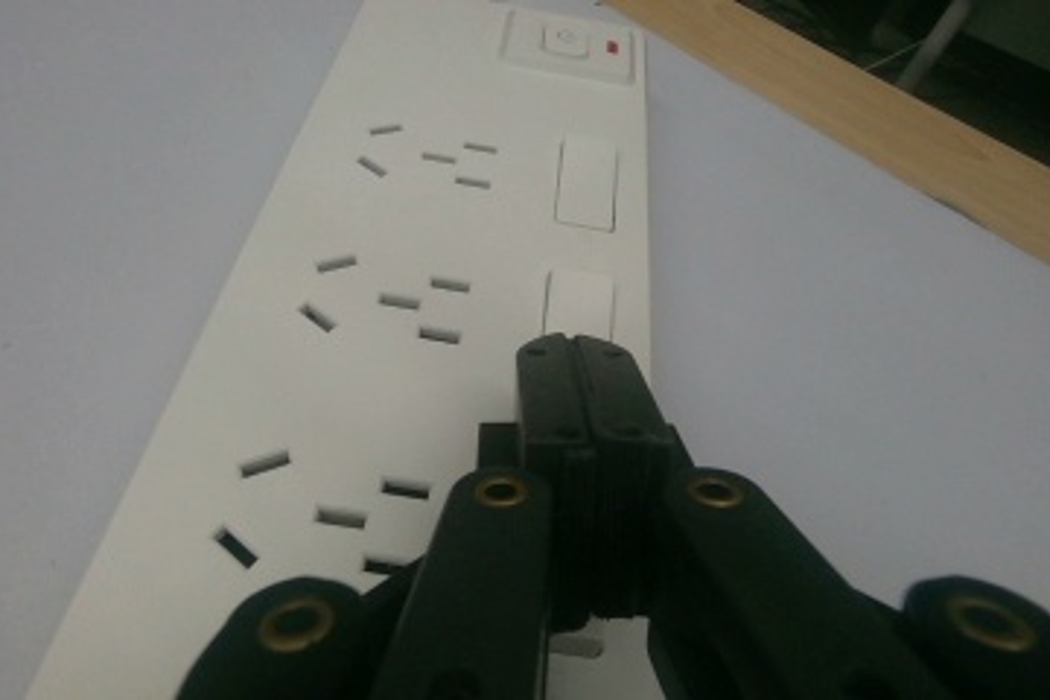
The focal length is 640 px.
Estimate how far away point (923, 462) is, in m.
0.146
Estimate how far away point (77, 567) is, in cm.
11.2
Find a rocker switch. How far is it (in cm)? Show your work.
Position in the image: (578, 304)
Edges: (549, 301), (613, 308)
Size in pixels = √((613 - 549)² + (308 - 301)²) = 64 px
Actual size ≈ 1.3 cm
Depth = focal length · actual size / size in pixels = 640 · 1.3 / 64 = 13.0 cm
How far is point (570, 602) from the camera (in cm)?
7.8
